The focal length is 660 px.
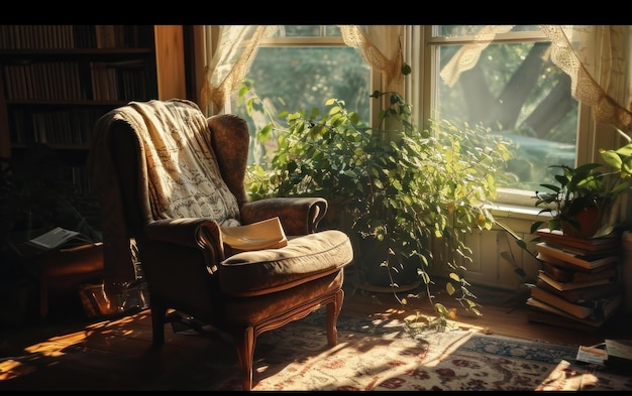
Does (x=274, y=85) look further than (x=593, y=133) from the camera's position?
Yes

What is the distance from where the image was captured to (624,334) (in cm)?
292

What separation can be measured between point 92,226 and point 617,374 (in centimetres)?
259

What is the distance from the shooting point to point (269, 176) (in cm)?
374

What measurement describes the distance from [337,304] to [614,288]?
1304mm

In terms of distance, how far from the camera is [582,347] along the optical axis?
2717 mm

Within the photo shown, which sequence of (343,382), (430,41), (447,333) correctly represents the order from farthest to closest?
(430,41), (447,333), (343,382)

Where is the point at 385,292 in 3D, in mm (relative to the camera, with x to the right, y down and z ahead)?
(364, 500, 3479)

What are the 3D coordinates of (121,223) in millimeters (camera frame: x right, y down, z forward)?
(-784, 102, 2666)

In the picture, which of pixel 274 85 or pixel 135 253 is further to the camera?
pixel 274 85

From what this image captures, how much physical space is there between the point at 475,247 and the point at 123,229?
1873 mm

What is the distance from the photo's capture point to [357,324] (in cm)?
308

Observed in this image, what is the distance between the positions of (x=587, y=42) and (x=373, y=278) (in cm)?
155

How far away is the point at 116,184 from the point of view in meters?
2.65

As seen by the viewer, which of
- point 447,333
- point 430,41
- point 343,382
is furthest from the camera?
point 430,41

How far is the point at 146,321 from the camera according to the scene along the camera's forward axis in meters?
3.19

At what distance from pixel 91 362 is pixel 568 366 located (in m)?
1.92

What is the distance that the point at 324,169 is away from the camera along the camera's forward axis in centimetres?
331

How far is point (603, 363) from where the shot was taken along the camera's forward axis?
2557 millimetres

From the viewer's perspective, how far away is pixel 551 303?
119 inches

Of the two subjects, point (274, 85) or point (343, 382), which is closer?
point (343, 382)

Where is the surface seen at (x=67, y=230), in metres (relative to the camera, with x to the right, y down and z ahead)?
(-1.25, 0.16, 3.33)

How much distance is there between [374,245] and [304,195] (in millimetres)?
454
